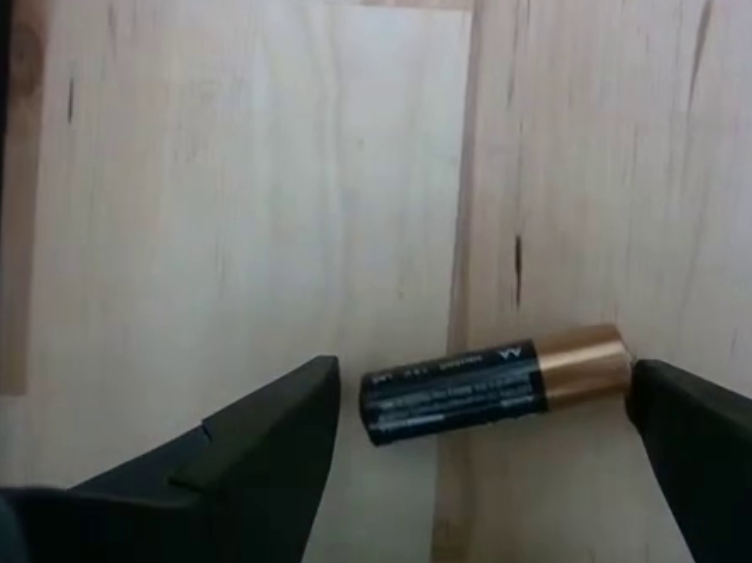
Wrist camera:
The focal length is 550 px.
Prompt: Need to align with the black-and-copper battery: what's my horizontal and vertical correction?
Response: 6mm to the right and 7mm up

